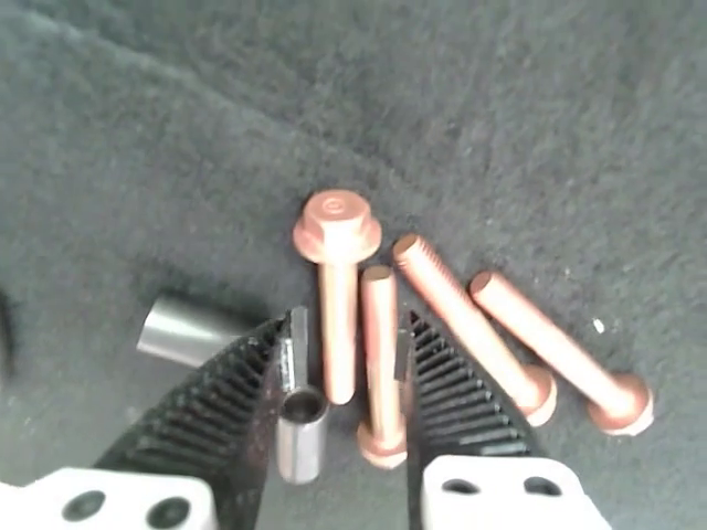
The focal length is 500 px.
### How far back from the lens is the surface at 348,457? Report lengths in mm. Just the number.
176

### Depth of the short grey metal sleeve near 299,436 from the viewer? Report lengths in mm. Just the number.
148

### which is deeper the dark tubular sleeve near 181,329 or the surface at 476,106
dark tubular sleeve near 181,329

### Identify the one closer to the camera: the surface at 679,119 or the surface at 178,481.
surface at 178,481

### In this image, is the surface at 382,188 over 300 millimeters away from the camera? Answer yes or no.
No.

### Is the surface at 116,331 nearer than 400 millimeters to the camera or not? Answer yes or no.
Yes.

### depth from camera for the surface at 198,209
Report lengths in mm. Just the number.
125

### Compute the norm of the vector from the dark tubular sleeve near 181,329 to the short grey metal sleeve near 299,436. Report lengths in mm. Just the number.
47

